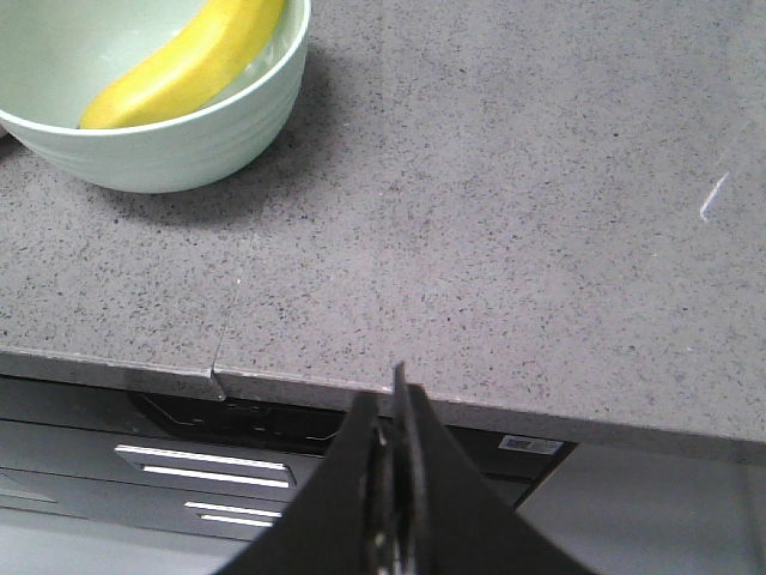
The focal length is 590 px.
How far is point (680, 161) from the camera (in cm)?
40.6
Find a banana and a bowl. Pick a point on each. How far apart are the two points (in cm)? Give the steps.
Banana: at (171, 84), depth: about 35.5 cm
Bowl: at (67, 48), depth: about 39.1 cm
Offset across the image: about 8.8 cm
Depth offset = 39.1 - 35.5 = 3.6 cm
Straight-line distance = sqrt(offset across the image^2 + depth offset^2) = sqrt(8.8^2 + 3.6^2) = 9.5 cm
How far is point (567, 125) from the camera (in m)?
0.424
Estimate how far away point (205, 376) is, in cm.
31.9
